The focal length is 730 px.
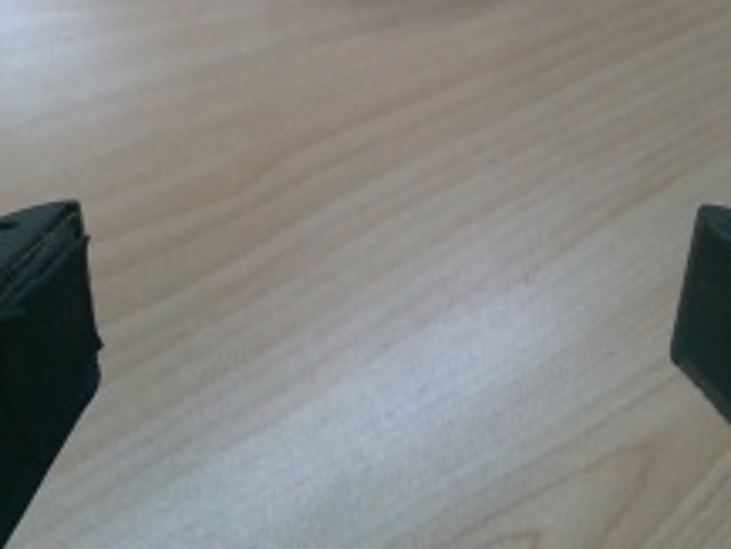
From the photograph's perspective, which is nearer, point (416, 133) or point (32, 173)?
point (32, 173)

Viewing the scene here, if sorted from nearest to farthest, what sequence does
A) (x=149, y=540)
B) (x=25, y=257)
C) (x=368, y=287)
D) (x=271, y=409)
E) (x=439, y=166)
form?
1. (x=25, y=257)
2. (x=149, y=540)
3. (x=271, y=409)
4. (x=368, y=287)
5. (x=439, y=166)

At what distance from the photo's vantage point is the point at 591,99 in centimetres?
26.8

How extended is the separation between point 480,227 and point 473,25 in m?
0.107

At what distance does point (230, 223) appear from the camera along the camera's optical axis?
0.207m

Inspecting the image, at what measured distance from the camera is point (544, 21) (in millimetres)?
295

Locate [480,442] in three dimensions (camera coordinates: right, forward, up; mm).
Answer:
(27, 177, -40)

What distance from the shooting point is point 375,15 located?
0.281 m

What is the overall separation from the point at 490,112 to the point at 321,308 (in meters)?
0.104

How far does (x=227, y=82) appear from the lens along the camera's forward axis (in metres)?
0.245

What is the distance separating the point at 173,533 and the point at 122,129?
127 millimetres

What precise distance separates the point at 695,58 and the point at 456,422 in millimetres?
201

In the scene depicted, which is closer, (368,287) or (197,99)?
(368,287)

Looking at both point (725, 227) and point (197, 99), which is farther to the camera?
point (197, 99)

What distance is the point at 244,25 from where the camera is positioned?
0.266m

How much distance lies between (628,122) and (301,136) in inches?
4.63

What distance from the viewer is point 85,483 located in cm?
15.7

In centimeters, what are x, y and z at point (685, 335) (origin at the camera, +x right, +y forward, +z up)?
(4.5, 10.4, -0.8)

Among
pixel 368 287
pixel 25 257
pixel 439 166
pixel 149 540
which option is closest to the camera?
pixel 25 257

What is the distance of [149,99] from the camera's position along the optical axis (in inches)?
9.23

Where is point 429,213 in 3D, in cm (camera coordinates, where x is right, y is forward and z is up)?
(1.9, 22.1, 1.8)

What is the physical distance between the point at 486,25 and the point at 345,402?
17.8 cm

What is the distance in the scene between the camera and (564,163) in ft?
0.800
